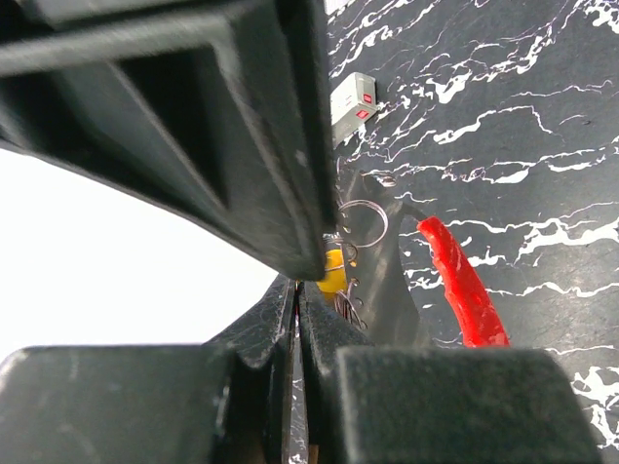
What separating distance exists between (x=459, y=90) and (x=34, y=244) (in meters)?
0.528

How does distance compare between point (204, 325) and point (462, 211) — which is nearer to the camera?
point (462, 211)

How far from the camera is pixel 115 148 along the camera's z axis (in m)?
0.095

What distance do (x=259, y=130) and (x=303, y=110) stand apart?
1.7cm

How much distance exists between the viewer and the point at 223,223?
10.6 centimetres

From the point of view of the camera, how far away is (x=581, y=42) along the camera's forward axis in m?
0.291

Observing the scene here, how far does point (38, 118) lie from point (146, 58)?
3.6cm

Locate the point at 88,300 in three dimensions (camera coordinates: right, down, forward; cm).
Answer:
(-29.3, 9.1, 49.6)

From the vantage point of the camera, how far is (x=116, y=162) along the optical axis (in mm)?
95

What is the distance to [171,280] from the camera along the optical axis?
0.550 meters

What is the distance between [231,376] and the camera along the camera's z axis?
0.124ft

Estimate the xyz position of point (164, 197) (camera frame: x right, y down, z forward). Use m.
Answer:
(-0.038, -0.009, 0.100)

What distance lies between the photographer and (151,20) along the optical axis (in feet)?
0.197

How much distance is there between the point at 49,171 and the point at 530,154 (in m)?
0.543

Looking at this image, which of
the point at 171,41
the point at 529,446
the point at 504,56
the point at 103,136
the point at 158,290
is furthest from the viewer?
the point at 158,290

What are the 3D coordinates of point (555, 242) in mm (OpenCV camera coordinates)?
(176, 7, 274)

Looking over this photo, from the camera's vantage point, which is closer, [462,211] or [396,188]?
[462,211]

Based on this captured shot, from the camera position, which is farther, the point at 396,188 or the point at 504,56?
the point at 396,188

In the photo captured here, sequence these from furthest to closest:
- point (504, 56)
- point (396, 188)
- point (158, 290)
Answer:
point (158, 290) > point (396, 188) > point (504, 56)

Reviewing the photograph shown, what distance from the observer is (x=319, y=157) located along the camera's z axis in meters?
0.095

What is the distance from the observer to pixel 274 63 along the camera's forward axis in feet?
0.224

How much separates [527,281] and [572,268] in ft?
0.102

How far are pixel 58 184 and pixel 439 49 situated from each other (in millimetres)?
493
